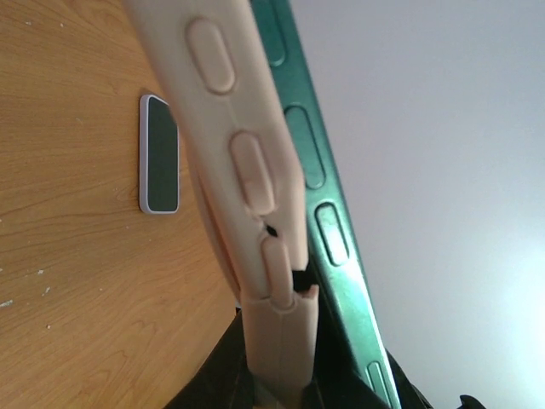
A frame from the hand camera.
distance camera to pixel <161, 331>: 45.4 cm
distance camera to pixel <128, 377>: 38.5 cm
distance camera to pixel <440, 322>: 68.5 cm
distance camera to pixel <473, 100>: 59.6 cm
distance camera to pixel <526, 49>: 56.4 cm
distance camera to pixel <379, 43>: 61.6 cm
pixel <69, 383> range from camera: 30.6 cm
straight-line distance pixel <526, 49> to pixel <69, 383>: 80.2 cm
